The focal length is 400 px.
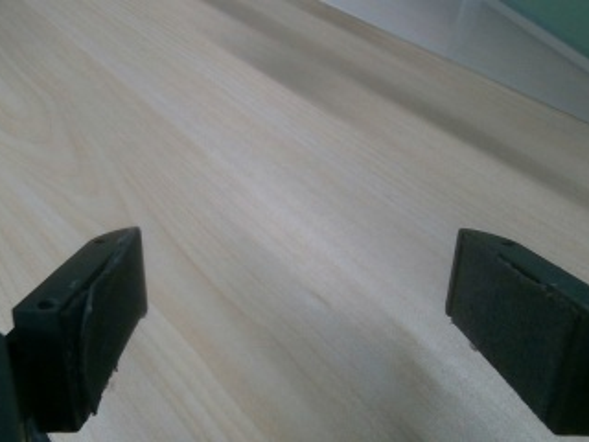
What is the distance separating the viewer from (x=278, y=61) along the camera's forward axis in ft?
0.640

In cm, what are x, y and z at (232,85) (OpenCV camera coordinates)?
(-3.0, -6.5, 19.1)

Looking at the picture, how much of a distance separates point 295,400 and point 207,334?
3.7cm

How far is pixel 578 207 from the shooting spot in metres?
0.152

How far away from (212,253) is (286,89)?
86mm

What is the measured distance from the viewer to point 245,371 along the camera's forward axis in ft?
0.432

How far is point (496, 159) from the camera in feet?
0.533

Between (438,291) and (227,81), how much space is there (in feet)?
0.436

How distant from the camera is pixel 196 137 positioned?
0.584 ft

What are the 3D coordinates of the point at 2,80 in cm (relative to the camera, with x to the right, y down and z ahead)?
(-16.1, -7.8, 20.6)

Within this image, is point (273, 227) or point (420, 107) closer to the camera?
point (273, 227)

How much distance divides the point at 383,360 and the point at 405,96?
11.2cm

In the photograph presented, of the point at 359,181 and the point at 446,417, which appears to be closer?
the point at 446,417

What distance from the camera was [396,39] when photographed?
0.196 meters

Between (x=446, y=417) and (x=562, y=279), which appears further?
(x=446, y=417)

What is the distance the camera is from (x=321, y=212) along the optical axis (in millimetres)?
157

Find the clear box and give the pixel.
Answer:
(532,63)

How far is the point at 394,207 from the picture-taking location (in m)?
0.156
